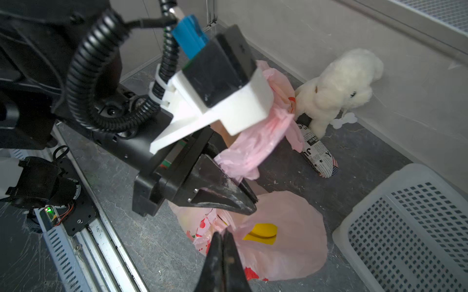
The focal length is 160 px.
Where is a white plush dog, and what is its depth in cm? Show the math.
Location: (342, 89)
Opposite edges: (324, 71), (352, 107)
Size in pixels = sqrt((352 - 324)^2 + (107 - 71)^2) = 46 px
Real size ≈ 9.9 cm
Depth = focal length * real size / size in pixels = 160 * 9.9 / 46 = 34.4 cm
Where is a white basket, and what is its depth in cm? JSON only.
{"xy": [400, 238], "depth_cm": 38.8}
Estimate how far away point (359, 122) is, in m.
0.516
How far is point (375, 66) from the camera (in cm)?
33.2
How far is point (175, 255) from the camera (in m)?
0.375
